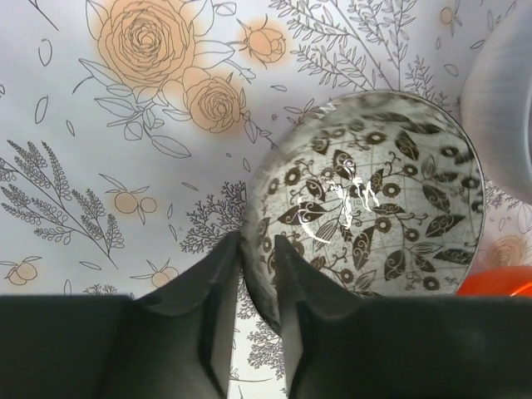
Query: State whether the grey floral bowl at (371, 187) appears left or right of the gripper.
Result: Right, I think.
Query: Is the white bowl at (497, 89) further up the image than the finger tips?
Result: Yes.
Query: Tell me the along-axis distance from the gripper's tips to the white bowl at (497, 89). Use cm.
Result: 4.9 centimetres in the pointing direction.
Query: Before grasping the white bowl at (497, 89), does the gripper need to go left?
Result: No
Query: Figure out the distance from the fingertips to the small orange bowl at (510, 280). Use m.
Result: roughly 0.150 metres
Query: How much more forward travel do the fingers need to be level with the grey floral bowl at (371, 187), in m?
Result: 0.039 metres.
